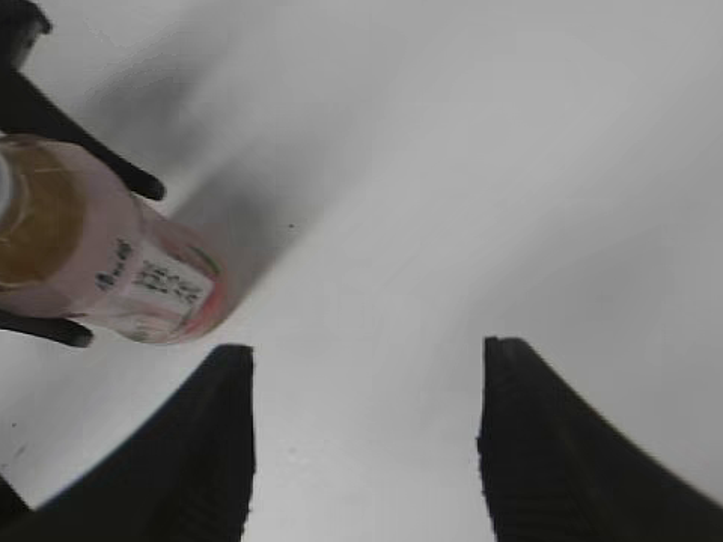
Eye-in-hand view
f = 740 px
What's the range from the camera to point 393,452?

38.6 cm

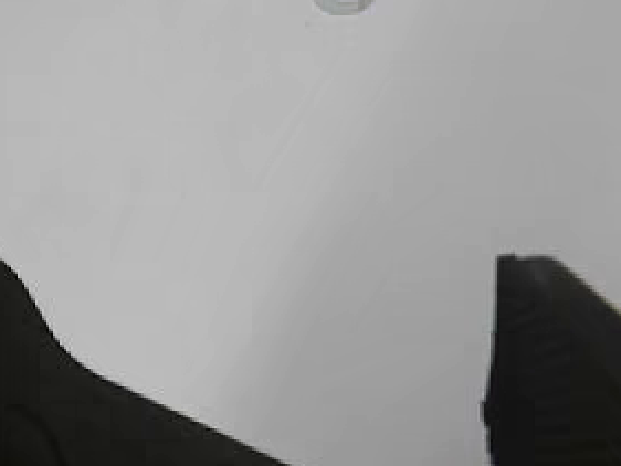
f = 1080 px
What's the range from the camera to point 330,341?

41.5 cm

